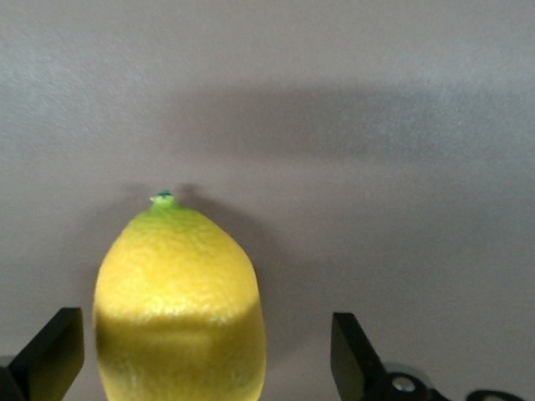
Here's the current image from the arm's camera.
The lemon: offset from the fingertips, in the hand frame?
1 cm left, 2 cm up and 3 cm back from the fingertips.
